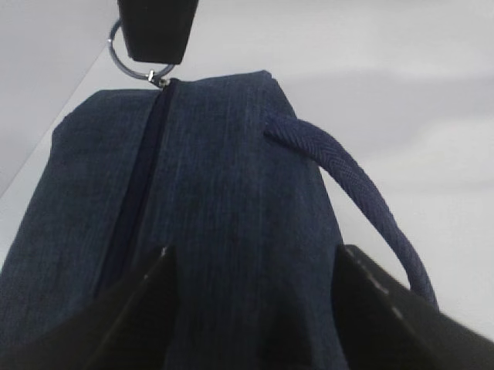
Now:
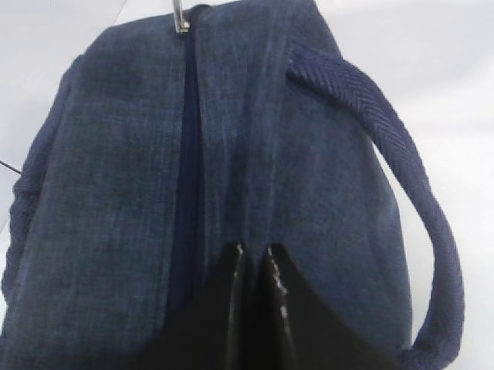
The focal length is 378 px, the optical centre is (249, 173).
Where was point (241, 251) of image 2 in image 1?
moved
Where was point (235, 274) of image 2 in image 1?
on the gripper
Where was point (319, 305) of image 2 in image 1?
on the gripper
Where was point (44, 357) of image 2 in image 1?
out of view
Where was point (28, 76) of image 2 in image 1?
out of view
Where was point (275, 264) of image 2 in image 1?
on the gripper
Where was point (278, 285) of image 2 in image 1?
on the gripper
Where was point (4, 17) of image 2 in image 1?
out of view
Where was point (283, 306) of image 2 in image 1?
on the gripper
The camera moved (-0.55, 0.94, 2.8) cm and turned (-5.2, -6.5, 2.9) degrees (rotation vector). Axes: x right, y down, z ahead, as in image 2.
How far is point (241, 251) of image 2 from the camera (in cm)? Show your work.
Match in image 1: it moved, so can't triangulate
Estimated depth ≈ 10.7 cm
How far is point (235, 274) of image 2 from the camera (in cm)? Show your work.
Match in image 1: it moves with the camera, so can't triangulate
Estimated depth ≈ 9.7 cm
